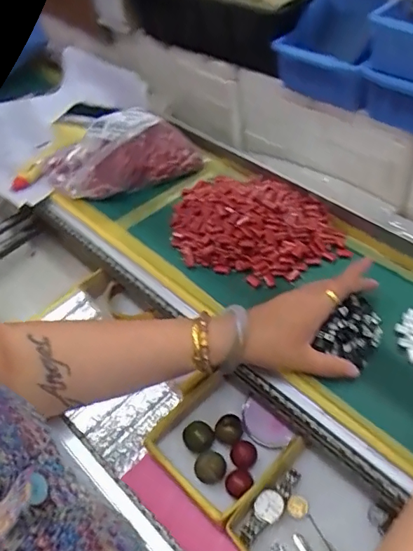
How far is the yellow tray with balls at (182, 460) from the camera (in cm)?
49.2
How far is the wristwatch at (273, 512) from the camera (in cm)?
45.1
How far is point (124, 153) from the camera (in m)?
0.616
